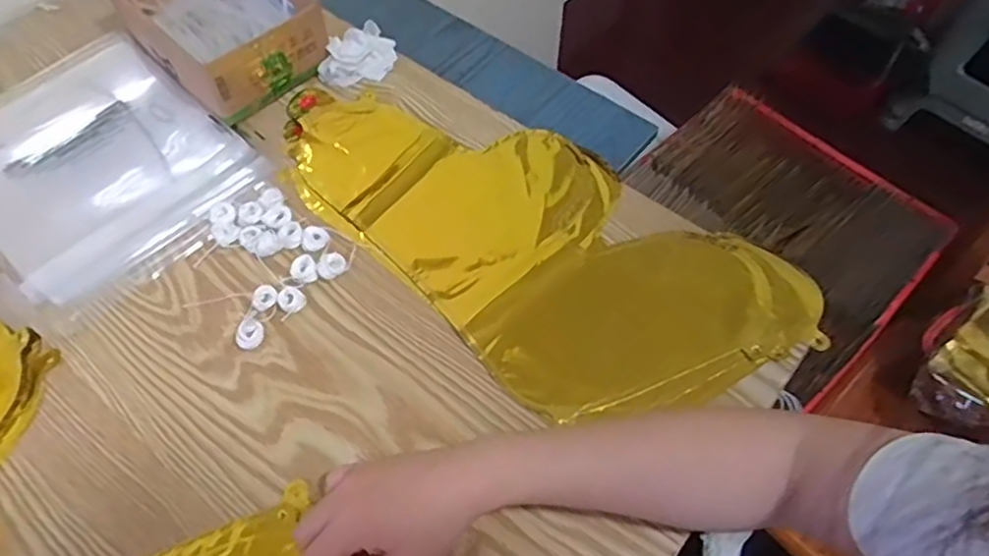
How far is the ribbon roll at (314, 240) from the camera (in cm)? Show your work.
Edges: (301, 239), (330, 238)
True span ≈ 2.3 cm
Span in the image = √((330 − 301)² + (239 − 238)²) = 29 px
Focal length ≈ 670 px
Distance from the camera = focal length × true span / span in the image = 670 × 2.3 / 29 = 53.1 cm
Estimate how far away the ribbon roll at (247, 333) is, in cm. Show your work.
Edges: (245, 316), (245, 350)
True span ≈ 2.5 cm
Span in the image = 350 − 316 = 34 px
Distance from the camera = focal length × true span / span in the image = 670 × 2.5 / 34 = 49.3 cm
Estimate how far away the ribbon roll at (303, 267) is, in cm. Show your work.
Edges: (303, 254), (303, 284)
True span ≈ 2.3 cm
Span in the image = 284 − 254 = 30 px
Distance from the camera = focal length × true span / span in the image = 670 × 2.3 / 30 = 51.4 cm
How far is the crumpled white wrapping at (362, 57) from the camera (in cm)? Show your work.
Edges: (319, 64), (394, 64)
True span ≈ 7.0 cm
Span in the image = 394 − 319 = 75 px
Distance from the camera = focal length × true span / span in the image = 670 × 7.0 / 75 = 62.5 cm
